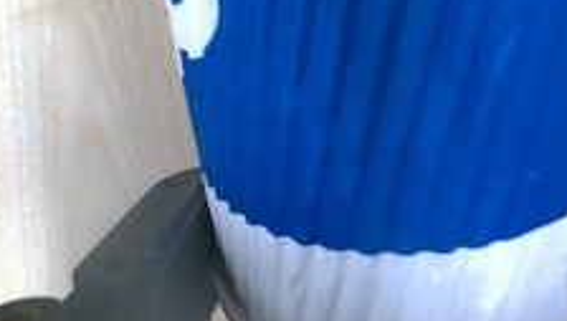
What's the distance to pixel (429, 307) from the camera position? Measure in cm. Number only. 6.5
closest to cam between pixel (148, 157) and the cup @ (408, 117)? cup @ (408, 117)
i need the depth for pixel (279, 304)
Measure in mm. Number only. 74
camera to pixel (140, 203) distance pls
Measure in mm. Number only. 87
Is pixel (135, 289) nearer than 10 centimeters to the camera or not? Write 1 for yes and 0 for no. 1
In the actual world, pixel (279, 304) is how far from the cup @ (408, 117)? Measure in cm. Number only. 3.3
